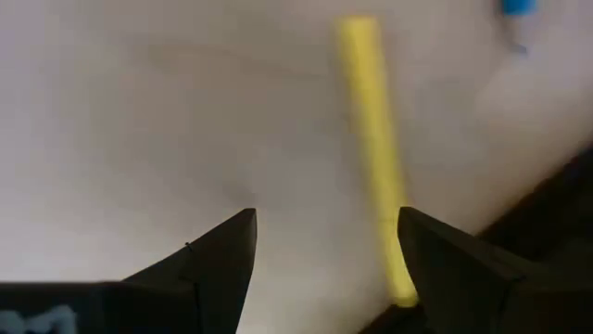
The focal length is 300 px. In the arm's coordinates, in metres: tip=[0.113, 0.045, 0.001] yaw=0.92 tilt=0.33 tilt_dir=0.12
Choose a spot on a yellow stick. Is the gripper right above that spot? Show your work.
Yellow stick: at (376, 159)
Spot straight below the gripper: (317, 198)
Gap right in the picture: about 0.023 m
Gap up in the picture: about 0.015 m
Picture right, in the arm's axes = (cos(yaw), sin(yaw)) = (cos(0.92), sin(0.92)) = (0.606, 0.796)
Picture up, in the arm's axes = (-sin(yaw), cos(yaw)) = (-0.796, 0.606)
Move = gap right * picture right + gap up * picture up = 0.023 * (0.606, 0.796) + 0.015 * (-0.796, 0.606) = (0.002, 0.027) m
Goal = tip + move = (0.113, 0.045) + (0.002, 0.027) = (0.115, 0.072) m
Length of the move = sqrt(0.002^2 + 0.027^2) = 0.027 m
Lined up (within 0.02 m)? 0.027 >= 0.02, so no
